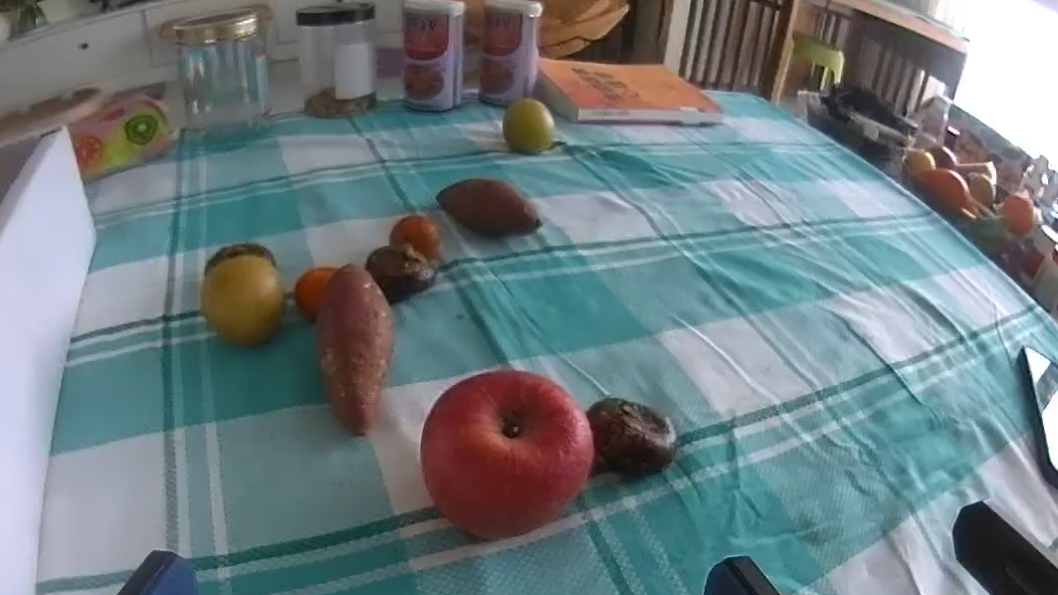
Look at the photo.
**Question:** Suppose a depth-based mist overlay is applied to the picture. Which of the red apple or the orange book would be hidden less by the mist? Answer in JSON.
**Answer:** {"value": "the red apple"}

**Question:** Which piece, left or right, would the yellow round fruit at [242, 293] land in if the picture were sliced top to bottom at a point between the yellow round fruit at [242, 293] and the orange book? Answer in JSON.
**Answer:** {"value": "left"}

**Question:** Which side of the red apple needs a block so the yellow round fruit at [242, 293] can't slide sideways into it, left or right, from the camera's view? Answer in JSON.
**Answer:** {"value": "left"}

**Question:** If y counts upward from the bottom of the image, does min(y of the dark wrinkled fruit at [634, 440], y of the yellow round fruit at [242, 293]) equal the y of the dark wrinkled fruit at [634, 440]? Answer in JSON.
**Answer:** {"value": "yes"}

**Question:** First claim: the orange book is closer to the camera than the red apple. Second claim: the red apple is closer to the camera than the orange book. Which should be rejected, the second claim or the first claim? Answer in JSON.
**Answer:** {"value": "the first claim"}

